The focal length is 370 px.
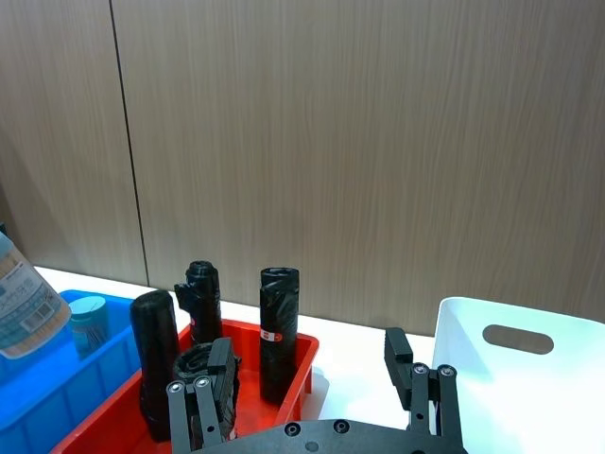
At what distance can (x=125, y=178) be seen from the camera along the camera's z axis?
68.5cm

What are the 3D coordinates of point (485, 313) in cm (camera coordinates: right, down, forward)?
(23.4, 10.9, 46.9)

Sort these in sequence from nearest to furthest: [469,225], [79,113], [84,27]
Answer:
[469,225] → [84,27] → [79,113]

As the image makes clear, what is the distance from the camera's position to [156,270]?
0.73 meters

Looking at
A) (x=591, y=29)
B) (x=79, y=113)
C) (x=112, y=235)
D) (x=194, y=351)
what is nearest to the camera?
(x=194, y=351)

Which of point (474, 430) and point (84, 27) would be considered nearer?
point (474, 430)

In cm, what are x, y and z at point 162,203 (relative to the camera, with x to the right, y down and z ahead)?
(-25.3, -4.3, 67.8)

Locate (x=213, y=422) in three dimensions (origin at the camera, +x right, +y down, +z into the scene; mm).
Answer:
(-29, 65, 123)

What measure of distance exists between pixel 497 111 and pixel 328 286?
0.35 meters

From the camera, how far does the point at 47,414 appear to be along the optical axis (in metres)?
0.37

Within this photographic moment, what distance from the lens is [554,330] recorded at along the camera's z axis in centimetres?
44.2

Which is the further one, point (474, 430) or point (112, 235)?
point (112, 235)

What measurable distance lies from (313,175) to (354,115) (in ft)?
0.35

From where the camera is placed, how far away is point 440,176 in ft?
1.69

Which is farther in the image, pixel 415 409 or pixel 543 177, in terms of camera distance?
pixel 543 177

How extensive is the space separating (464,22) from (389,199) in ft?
0.79

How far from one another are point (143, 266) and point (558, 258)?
2.307 feet

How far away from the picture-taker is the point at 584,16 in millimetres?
414

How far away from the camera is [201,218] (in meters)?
0.66

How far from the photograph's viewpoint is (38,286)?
24.4 cm

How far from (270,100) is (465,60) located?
270mm

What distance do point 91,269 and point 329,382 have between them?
1.879 feet

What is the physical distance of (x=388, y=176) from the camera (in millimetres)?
539
